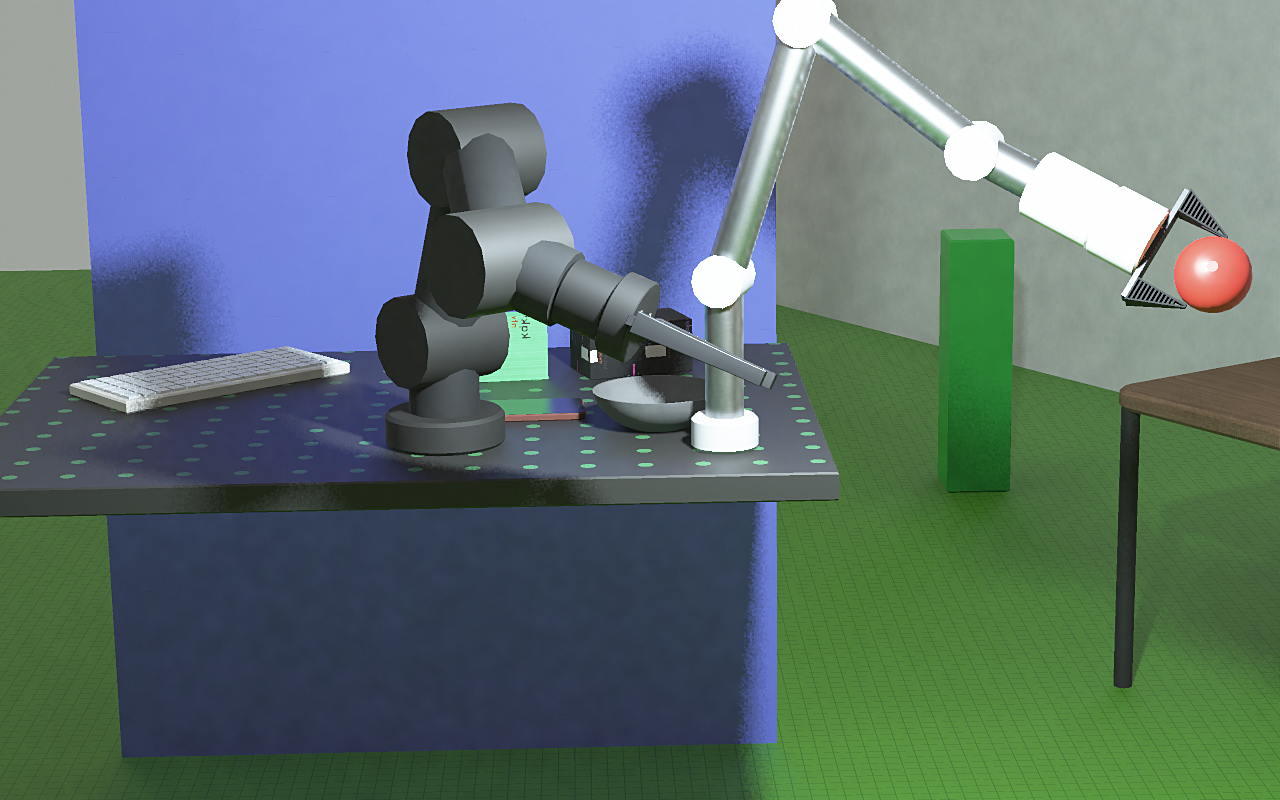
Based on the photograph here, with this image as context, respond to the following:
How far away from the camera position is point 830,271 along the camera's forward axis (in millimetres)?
6650

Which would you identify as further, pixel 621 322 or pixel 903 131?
pixel 903 131

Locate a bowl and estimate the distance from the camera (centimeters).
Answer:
(652,401), 285.4 centimeters

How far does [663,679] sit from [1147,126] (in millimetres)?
2442

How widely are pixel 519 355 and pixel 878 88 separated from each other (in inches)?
25.22

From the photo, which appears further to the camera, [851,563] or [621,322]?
[851,563]

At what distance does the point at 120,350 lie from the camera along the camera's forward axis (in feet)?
11.593

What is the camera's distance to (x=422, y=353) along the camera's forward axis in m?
2.660

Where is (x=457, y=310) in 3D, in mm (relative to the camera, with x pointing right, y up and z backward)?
(-168, 82, -2372)

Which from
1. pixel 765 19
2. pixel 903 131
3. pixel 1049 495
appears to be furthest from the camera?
pixel 903 131

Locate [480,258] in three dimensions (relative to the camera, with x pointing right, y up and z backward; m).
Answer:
(-0.144, 0.128, -2.332)

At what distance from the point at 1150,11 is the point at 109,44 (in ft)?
9.224

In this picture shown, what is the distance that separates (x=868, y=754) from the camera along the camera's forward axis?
3637 mm

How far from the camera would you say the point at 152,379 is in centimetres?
298.9

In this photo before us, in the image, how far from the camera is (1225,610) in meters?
4.252

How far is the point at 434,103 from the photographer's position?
136.53 inches

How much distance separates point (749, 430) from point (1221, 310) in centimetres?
49.6

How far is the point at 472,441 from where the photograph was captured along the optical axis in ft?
8.823
